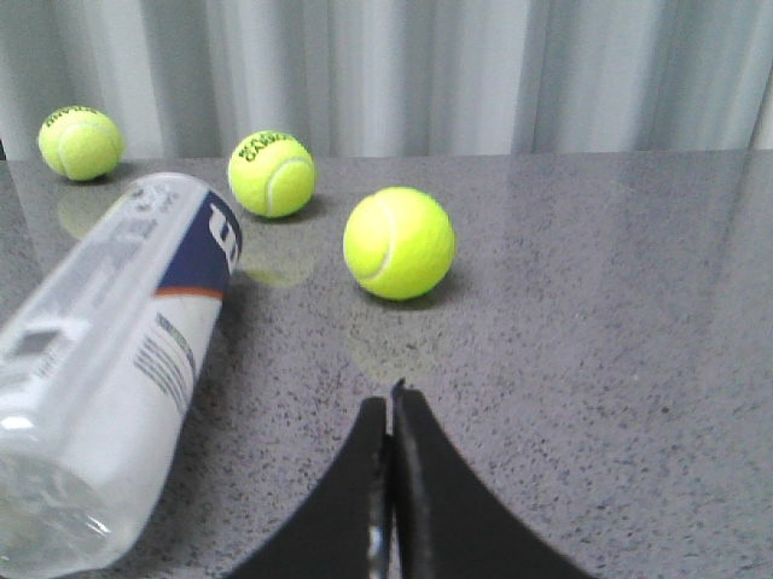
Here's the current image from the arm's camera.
What's the lateral misalignment of the tennis ball at (399, 234) relative to the jaws?
Answer: right 0.4cm
Given the gripper's current pointing direction, how far ahead of the fingertips is the tennis ball at (399, 234)?
Answer: approximately 22.0cm
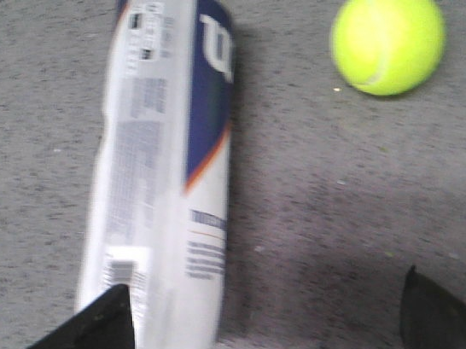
What's the lateral misalignment of the tennis ball relative to the jaws?
Answer: right 6.9cm
Given the gripper's current pointing direction, how far ahead of the fingertips is the tennis ball?
Answer: approximately 16.4cm
